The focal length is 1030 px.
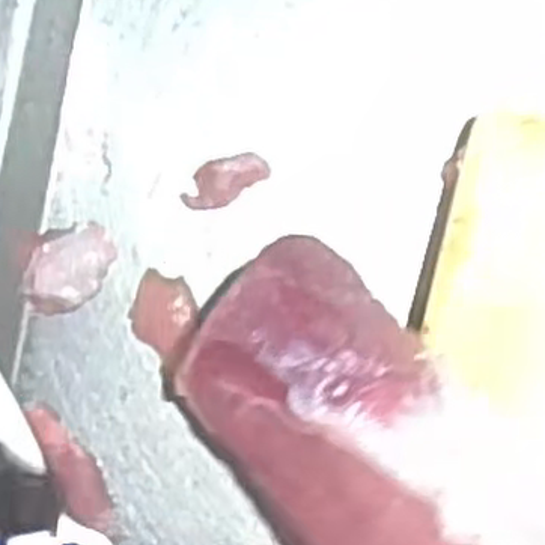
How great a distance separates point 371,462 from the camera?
0.46m

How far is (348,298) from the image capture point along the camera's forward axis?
501 millimetres

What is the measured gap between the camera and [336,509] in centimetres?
47.8

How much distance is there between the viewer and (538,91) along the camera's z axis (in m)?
0.57

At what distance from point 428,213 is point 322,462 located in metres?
0.17

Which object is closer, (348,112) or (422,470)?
(422,470)

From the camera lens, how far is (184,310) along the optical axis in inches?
22.38

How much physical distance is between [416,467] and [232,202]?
7.48 inches

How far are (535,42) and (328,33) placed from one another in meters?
0.11

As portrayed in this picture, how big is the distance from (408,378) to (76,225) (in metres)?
0.21

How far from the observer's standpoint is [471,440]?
476 millimetres

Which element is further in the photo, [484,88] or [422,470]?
[484,88]

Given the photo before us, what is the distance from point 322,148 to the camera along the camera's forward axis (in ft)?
1.90

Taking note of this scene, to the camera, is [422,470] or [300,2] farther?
[300,2]

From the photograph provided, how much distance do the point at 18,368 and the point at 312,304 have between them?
0.602 feet

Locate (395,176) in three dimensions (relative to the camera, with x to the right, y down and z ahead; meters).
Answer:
(0.068, -0.052, 0.576)

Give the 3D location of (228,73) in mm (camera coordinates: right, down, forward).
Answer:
(-24, -109, 585)

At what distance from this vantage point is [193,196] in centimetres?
57.2

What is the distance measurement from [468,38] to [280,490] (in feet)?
0.88

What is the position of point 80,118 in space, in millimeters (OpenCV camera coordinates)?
(-105, -83, 577)

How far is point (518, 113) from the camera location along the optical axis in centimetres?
55.6
